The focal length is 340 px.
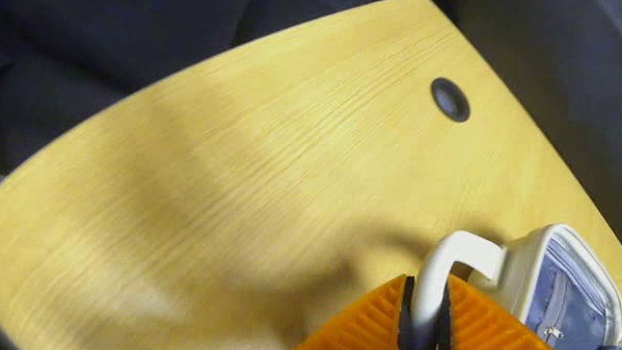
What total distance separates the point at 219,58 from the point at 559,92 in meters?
0.368

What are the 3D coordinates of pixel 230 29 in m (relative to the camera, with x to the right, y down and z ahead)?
(-0.132, -0.221, 0.421)

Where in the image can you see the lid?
(570, 293)

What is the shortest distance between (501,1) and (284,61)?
27.0cm

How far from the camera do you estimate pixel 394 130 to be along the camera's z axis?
8.97 inches

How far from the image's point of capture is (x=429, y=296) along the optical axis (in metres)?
0.114

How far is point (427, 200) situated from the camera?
0.721 feet

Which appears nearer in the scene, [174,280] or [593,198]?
[174,280]

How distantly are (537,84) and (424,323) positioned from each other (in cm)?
35.9

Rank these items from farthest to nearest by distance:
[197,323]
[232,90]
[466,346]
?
1. [232,90]
2. [197,323]
3. [466,346]

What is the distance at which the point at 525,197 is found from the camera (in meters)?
0.275

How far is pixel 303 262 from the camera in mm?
168

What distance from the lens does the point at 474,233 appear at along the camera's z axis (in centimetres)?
22.7

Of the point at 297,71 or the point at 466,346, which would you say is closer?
the point at 466,346

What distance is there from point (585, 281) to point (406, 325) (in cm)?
19.9

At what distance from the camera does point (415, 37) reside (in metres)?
0.283

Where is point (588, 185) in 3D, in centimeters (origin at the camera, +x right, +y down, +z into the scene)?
(38.2, 2.9, 34.3)

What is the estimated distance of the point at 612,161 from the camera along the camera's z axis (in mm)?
296
